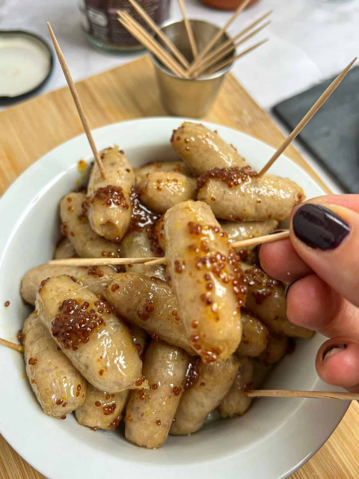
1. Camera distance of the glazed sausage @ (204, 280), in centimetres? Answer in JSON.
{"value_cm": 18.3}
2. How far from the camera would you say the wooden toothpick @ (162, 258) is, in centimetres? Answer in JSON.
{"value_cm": 19.6}
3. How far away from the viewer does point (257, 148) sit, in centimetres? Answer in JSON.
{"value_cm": 26.7}
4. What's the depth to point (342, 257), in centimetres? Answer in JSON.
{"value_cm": 18.3}
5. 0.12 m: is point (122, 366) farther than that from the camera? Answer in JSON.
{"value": true}
